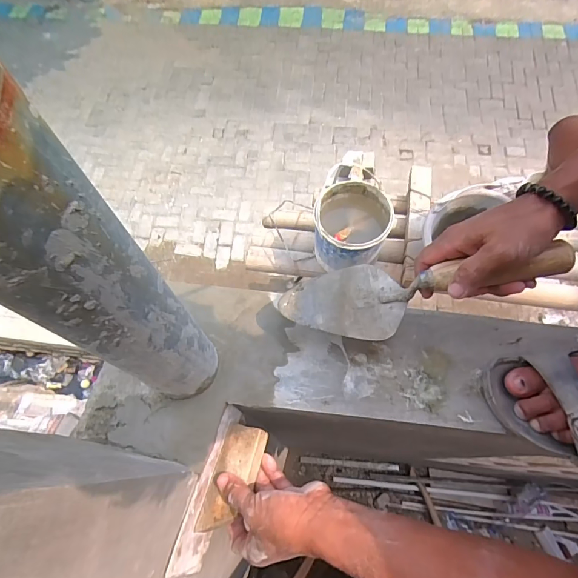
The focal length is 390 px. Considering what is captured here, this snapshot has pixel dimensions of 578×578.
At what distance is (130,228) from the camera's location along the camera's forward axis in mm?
2614

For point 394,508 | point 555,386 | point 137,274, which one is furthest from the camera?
point 394,508

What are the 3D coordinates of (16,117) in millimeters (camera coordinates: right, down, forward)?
(-93, -59, 132)

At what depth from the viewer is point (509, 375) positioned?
405 millimetres

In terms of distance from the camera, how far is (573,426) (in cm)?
36.5

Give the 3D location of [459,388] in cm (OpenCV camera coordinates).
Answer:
(18.5, 10.8, 42.0)

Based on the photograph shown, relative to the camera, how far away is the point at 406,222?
1054 mm

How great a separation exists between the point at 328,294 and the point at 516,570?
0.886ft

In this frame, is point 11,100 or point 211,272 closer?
point 11,100

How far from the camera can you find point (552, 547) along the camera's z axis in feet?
5.331

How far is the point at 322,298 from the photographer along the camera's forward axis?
0.417 m

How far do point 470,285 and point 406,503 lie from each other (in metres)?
1.734

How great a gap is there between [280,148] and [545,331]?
2.464m

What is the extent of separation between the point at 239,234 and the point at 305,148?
76.0cm

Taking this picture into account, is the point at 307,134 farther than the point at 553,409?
Yes

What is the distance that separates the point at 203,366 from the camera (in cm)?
38.0

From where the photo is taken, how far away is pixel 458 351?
17.21 inches

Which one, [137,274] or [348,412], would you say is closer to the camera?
[137,274]

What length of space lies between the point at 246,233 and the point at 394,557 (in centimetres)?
232.6

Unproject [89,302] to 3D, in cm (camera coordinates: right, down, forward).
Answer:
(-10.3, 0.7, 19.9)

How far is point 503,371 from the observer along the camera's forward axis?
413 mm

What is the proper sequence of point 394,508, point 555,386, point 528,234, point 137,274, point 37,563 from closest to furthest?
1. point 37,563
2. point 137,274
3. point 528,234
4. point 555,386
5. point 394,508

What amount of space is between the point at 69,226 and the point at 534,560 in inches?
14.51
